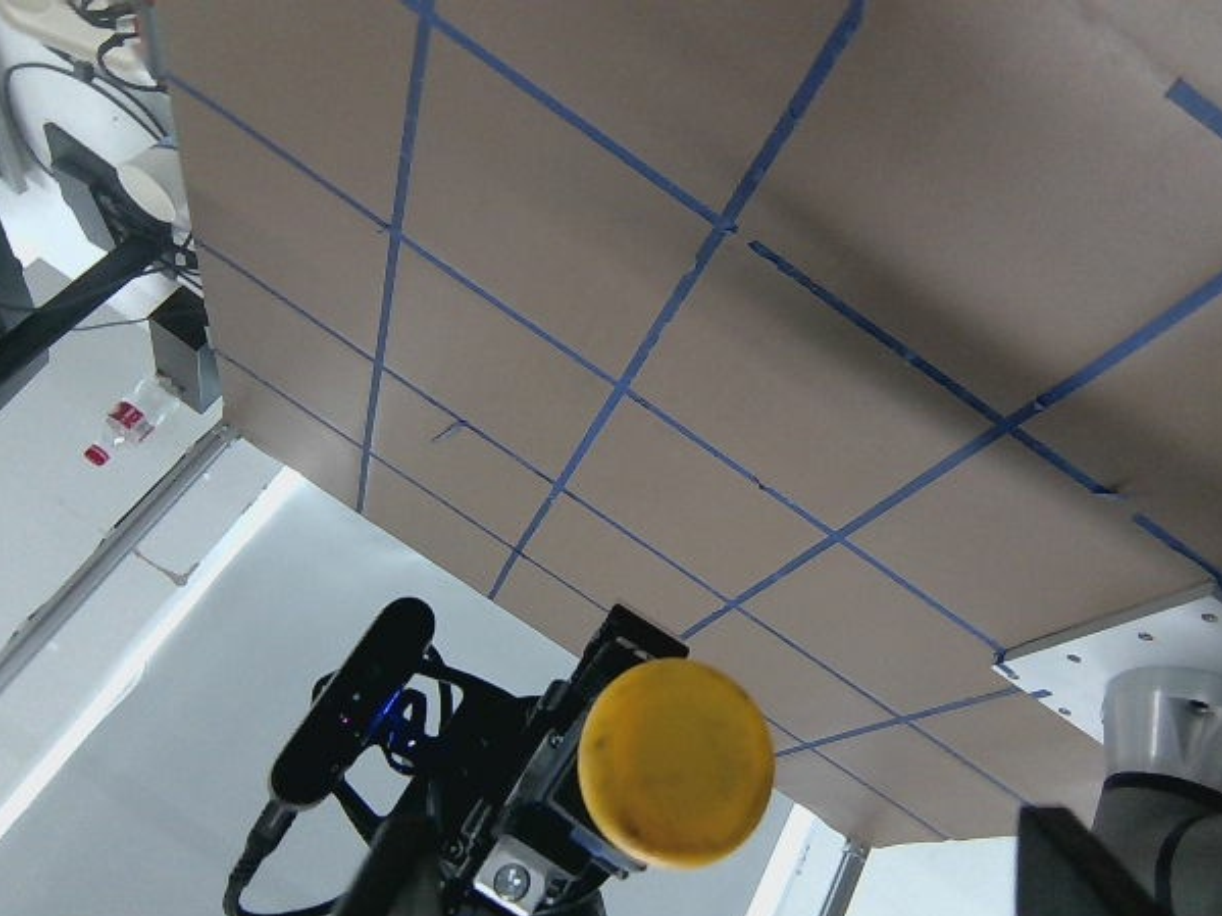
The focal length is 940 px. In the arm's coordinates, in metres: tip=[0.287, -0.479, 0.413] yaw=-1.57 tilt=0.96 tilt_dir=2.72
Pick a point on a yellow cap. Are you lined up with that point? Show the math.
Yellow cap: at (674, 761)
Going straight down, the gripper lands at: (732, 817)
Error right in the picture ≈ -0.013 m
Error up in the picture ≈ 0.000 m
Picture right, in the arm's axes = (cos(yaw), sin(yaw)) = (cos(-1.57), sin(-1.57)) = (0.001, -1.000)
Picture up, in the arm's axes = (-sin(yaw), cos(yaw)) = (1.000, 0.001)
Move = error right × picture right + error up × picture up = -0.013 × (0.001, -1.000) + 0.000 × (1.000, 0.001) = (0.000, 0.013) m
Goal = tip + move = (0.287, -0.479) + (0.000, 0.013) = (0.287, -0.466) m
Length of the move = √(0.000² + 0.013²) = 0.013 m
Lined up (within 0.02 m)? 0.013 < 0.02, so yes
